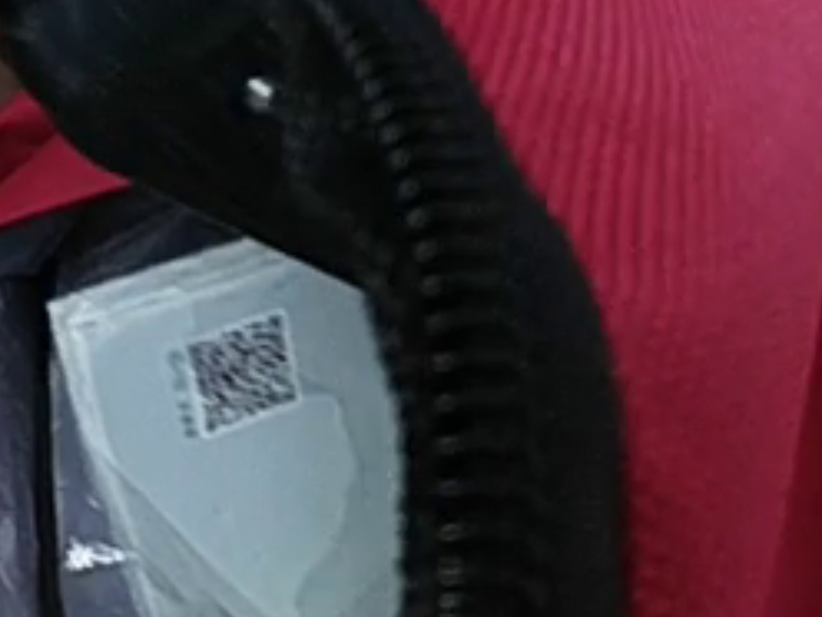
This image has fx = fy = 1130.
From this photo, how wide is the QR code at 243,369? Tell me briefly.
Somewhere near 0.018m.
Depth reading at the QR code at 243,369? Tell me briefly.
0.186m from the camera.
